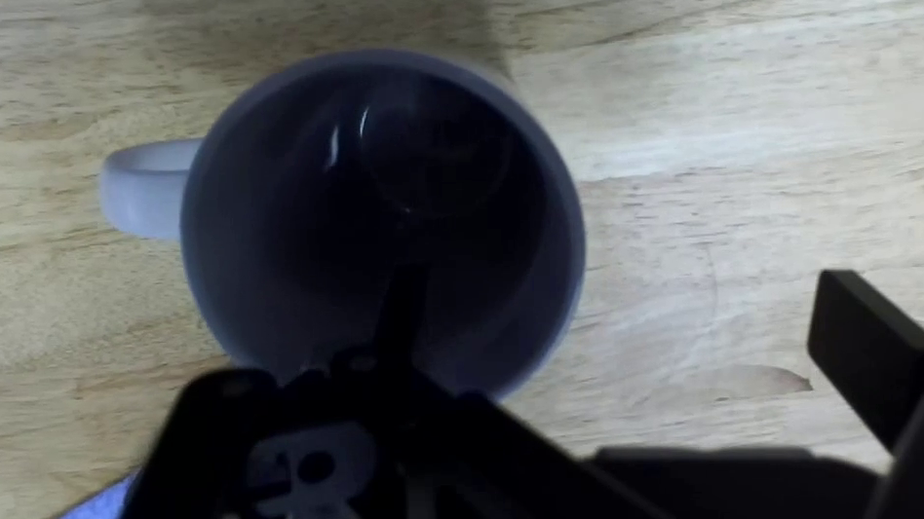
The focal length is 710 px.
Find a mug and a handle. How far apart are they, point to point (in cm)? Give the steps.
Mug: at (372, 167), depth ~ 26.6 cm
Handle: at (142, 177), depth ~ 17.2 cm
Gap across the image ~ 4.0 cm
Depth gap = 26.6 - 17.2 = 9.4 cm
Straight-line distance = sqrt(gap across the image**2 + depth gap**2) = sqrt(4.0**2 + 9.4**2) = 10.2 cm
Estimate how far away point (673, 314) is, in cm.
28.9
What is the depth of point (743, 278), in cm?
28.4
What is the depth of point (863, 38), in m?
0.256
